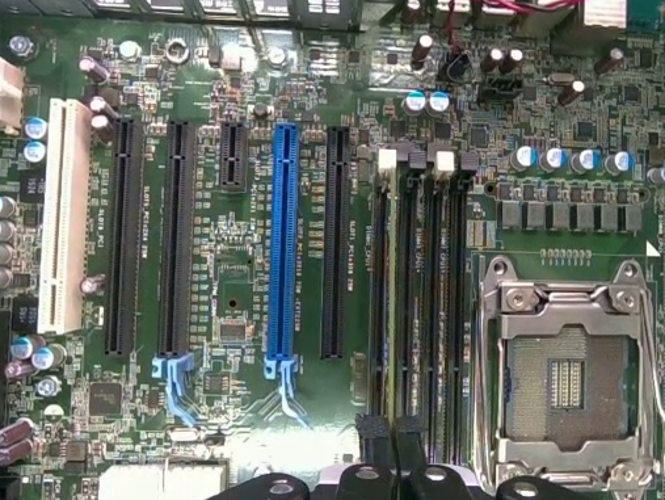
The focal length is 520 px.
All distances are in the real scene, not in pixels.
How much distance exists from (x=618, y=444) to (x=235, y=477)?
0.156m

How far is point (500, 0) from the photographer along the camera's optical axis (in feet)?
0.640

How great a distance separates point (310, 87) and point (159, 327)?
0.114m

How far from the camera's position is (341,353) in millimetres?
207

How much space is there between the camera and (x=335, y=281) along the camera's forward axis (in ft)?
0.686

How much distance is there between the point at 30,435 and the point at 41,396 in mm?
15

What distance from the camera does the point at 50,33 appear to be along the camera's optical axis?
21.2 cm

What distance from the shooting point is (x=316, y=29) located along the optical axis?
0.214 metres

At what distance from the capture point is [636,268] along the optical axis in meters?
0.212

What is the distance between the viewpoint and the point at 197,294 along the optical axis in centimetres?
21.0

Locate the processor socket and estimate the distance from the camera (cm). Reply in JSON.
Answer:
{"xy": [571, 378], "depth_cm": 20.8}

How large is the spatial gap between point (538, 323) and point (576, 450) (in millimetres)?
55

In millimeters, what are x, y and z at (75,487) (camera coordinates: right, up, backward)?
(-100, -92, -207)

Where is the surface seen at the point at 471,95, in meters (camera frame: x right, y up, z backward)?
(0.059, 0.066, -0.214)

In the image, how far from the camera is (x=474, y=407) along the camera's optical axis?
0.683 ft
